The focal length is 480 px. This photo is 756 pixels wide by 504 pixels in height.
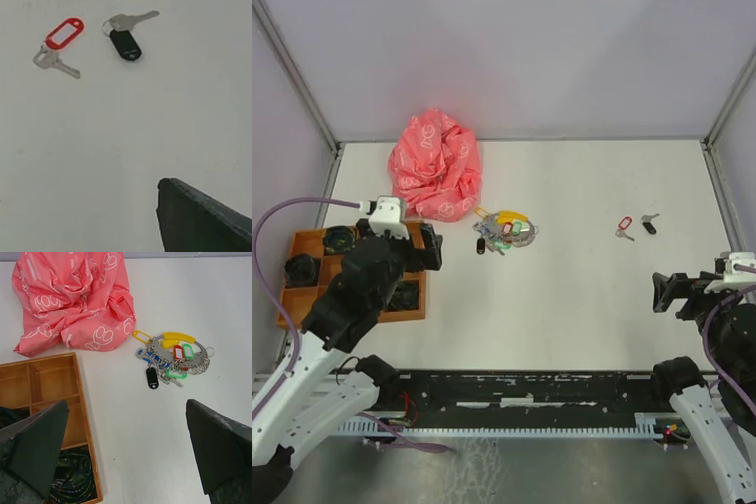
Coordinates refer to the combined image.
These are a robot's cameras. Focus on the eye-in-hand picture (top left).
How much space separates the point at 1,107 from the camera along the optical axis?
0.46 metres

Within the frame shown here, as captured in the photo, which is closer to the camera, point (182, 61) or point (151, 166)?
point (151, 166)

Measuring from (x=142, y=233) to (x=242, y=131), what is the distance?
135mm

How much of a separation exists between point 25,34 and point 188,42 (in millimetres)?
167

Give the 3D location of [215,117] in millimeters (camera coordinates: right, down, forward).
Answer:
(80, -7, 471)

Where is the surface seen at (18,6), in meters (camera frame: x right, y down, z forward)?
(-0.117, -0.131, 0.520)

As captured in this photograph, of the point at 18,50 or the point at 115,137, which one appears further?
the point at 18,50

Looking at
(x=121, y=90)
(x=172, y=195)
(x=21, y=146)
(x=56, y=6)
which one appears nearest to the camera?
(x=172, y=195)

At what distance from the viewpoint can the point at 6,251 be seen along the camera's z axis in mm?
389

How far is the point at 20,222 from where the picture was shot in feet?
1.32

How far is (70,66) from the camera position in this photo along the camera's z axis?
1.595ft

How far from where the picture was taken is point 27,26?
0.51m

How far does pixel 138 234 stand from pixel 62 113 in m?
0.13

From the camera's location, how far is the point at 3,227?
0.40m

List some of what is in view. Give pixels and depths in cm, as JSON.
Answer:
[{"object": "black-headed key", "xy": [126, 41], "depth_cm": 49.8}, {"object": "red-headed key", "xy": [62, 41], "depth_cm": 50.0}]

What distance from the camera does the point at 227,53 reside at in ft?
1.67

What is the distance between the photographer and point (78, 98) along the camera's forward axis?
0.47 metres

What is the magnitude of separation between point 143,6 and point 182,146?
0.17m
